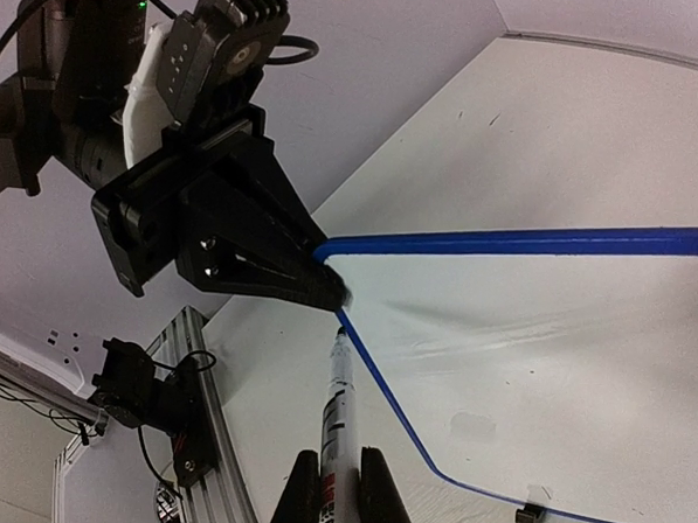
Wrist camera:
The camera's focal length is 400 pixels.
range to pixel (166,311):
0.614 meters.
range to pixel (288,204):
0.168 meters.
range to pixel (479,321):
0.132 meters.
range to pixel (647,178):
0.305 meters.
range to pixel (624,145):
0.339 meters.
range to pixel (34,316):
0.339 meters.
